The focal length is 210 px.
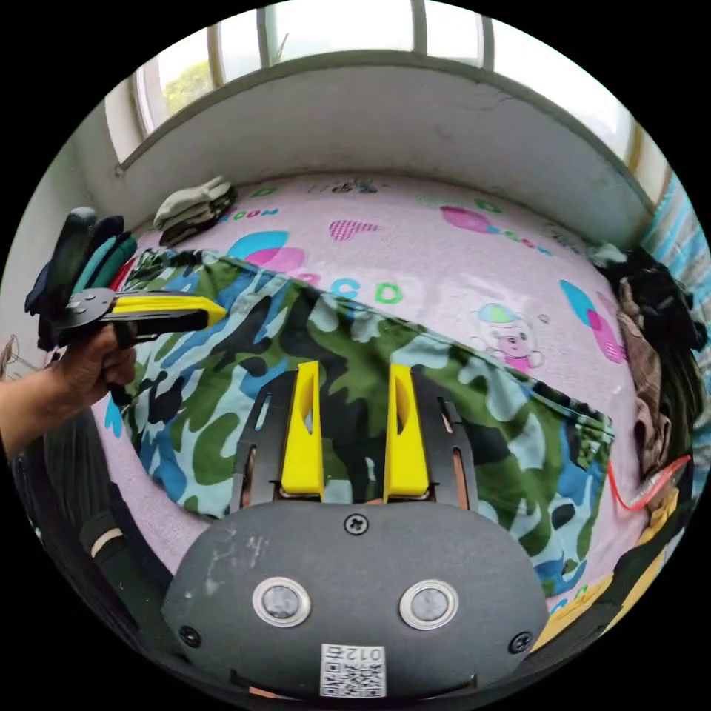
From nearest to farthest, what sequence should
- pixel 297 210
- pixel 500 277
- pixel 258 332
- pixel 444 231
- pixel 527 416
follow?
pixel 527 416 < pixel 258 332 < pixel 500 277 < pixel 444 231 < pixel 297 210

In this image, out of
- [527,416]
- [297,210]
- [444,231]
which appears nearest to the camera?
[527,416]

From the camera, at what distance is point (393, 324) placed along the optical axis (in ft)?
0.833

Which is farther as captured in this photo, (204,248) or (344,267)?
(204,248)

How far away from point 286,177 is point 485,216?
80.3 centimetres

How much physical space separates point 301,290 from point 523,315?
15.06 inches

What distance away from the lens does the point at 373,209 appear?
1.506ft

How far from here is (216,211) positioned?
480 mm

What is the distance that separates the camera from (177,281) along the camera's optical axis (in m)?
0.348

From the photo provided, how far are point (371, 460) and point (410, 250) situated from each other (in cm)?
37.6

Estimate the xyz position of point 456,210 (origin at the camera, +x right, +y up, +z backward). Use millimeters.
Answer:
(303, 435, -467)

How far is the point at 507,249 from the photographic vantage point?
15.20 inches

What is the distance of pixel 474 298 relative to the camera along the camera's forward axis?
0.313m

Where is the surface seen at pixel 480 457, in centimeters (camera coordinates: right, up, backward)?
(14.2, -10.7, -19.1)

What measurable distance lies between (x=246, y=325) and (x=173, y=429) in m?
0.183

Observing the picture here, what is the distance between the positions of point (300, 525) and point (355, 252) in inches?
16.28

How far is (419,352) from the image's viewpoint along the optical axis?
0.797 feet

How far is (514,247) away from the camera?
39.2cm

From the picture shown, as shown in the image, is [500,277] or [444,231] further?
[444,231]

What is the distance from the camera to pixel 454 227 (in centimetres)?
41.9

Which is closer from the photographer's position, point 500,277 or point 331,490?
point 331,490

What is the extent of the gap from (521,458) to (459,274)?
319 millimetres

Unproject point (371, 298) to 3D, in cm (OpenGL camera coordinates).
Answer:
(3.0, 9.8, -31.7)
